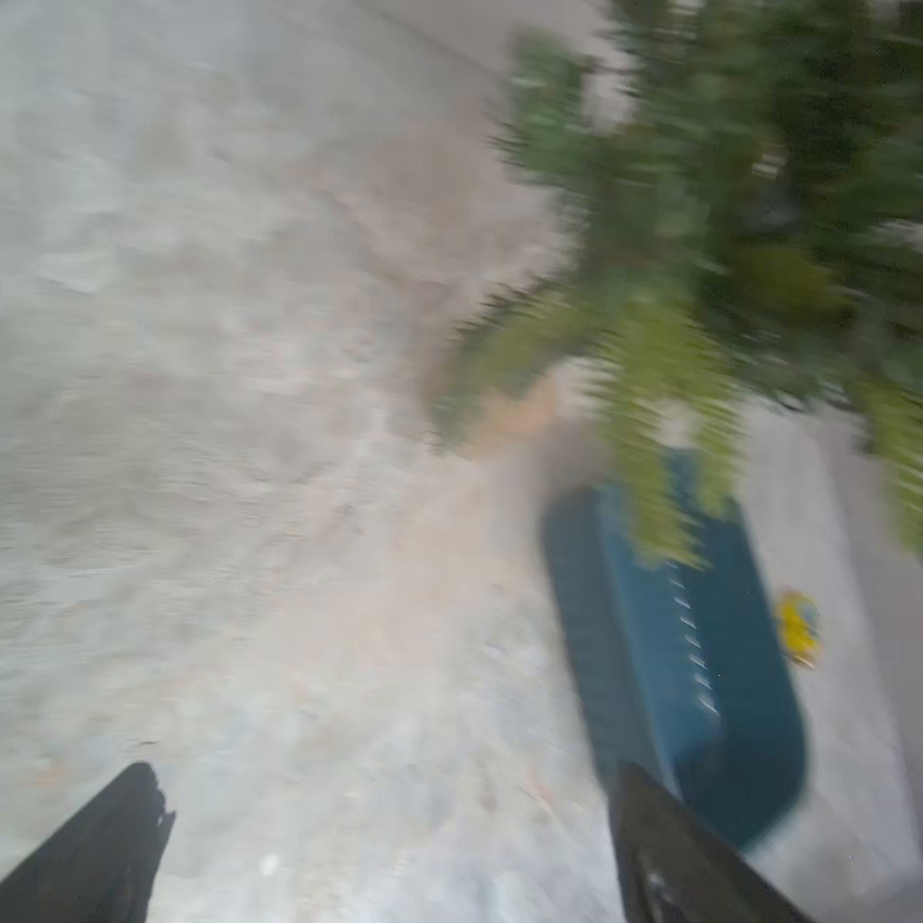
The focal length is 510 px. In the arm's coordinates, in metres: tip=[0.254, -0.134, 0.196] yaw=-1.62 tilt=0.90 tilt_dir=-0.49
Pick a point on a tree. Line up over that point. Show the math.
Tree: at (708, 199)
Going straight down, the gripper lands at: (208, 708)
Gap right in the picture ≈ 0.103 m
Gap up in the picture ≈ 0.150 m
Picture right, in the arm's axes = (cos(yaw), sin(yaw)) = (cos(-1.62), sin(-1.62)) = (-0.049, -0.999)
Picture up, in the arm's axes = (-sin(yaw), cos(yaw)) = (0.999, -0.049)
Move = gap right × picture right + gap up × picture up = 0.103 × (-0.049, -0.999) + 0.150 × (0.999, -0.049) = (0.145, -0.110) m
Target = tip + move = (0.254, -0.134) + (0.145, -0.110) = (0.399, -0.244) m
Length of the move = √(0.145² + (-0.110)²) = 0.182 m
Lined up to begin with (within 0.02 m)? 0.182 ≥ 0.02, so no
